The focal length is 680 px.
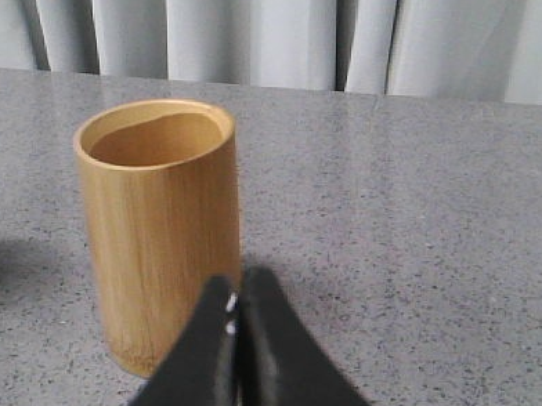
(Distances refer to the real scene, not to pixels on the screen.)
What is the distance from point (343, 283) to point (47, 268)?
19.4cm

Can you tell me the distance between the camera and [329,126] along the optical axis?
63.6 centimetres

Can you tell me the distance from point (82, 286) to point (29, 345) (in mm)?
55

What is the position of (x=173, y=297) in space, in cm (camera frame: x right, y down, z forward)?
(-4.8, 4.6, 33.8)

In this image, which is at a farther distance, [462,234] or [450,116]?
[450,116]

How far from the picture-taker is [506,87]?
2.355 feet

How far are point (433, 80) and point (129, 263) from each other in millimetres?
457

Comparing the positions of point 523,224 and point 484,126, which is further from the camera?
point 484,126

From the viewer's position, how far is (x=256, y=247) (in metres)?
0.472

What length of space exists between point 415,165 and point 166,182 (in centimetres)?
31.7

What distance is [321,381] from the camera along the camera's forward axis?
81 mm

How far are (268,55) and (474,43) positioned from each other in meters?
0.209

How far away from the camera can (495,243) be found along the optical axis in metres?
0.476

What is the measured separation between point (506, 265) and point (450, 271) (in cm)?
3.8

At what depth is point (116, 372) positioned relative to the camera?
37.3 cm

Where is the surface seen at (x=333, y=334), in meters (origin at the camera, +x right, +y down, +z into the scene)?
(0.035, 0.074, 0.400)

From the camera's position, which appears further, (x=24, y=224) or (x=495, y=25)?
(x=495, y=25)

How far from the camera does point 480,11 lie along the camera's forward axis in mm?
663

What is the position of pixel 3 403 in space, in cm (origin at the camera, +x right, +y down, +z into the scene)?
(-13.7, 10.2, 35.6)

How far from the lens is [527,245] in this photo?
476 mm

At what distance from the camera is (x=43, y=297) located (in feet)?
1.398

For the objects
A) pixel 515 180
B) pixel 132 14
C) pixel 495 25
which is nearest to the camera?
pixel 515 180

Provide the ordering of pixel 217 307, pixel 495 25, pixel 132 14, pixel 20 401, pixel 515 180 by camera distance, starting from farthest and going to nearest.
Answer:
1. pixel 132 14
2. pixel 495 25
3. pixel 515 180
4. pixel 20 401
5. pixel 217 307
